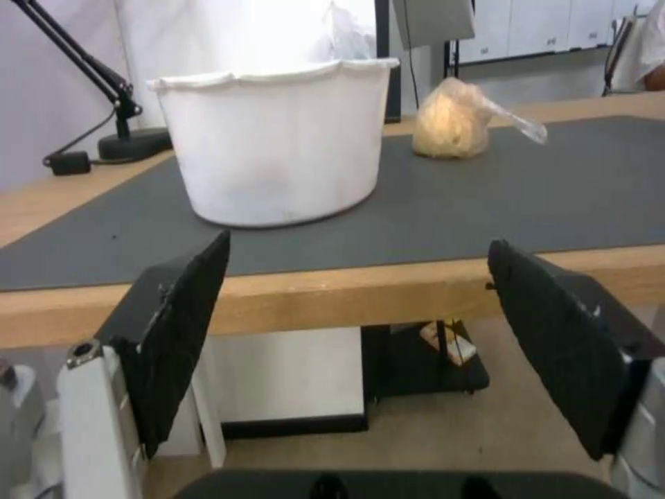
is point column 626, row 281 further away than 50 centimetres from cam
No
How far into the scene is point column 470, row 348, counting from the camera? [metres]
Around 1.258 metres
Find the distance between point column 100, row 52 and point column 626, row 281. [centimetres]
Around 95.3 centimetres
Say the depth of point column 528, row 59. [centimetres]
Around 270.7 centimetres
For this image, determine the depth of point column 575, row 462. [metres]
Around 0.981 metres
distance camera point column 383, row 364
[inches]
Around 49.4 inches
